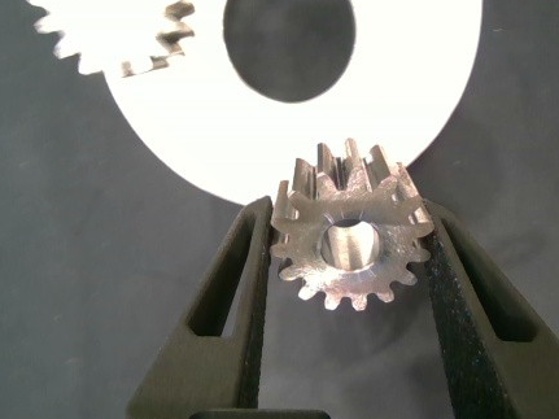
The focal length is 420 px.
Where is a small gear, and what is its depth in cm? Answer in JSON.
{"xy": [343, 247], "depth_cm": 11.8}
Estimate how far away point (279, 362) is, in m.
0.219
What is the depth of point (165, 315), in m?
0.205
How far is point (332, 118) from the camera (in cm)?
16.5
